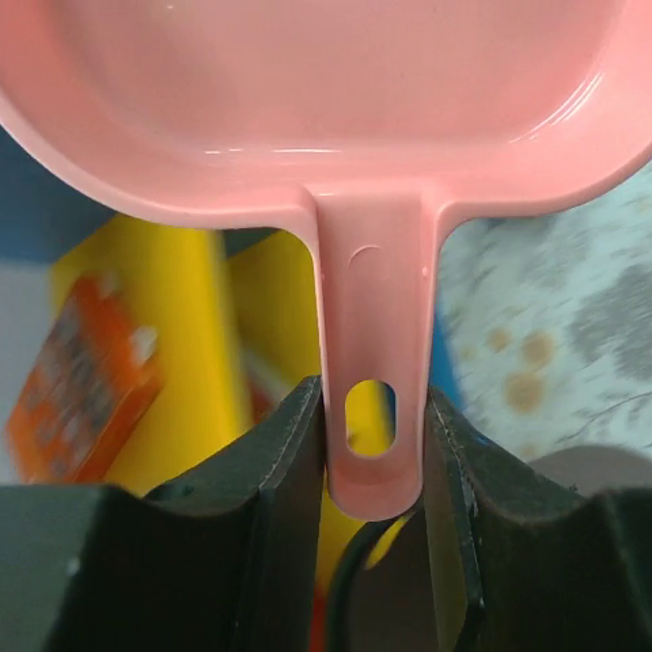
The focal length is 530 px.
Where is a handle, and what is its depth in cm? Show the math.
Pixel: (376, 251)
Edge pixels: (322, 355), (428, 355)
Size in the image = 428 − 322 = 106 px
Physical size ≈ 2.4 cm
Depth = focal length × physical size ÷ size in the image = 530 × 2.4 ÷ 106 = 12.0 cm
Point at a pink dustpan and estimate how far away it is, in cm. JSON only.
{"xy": [357, 125], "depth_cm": 12.5}
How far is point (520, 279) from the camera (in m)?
0.49
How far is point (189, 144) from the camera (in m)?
0.12
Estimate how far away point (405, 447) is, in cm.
13.4
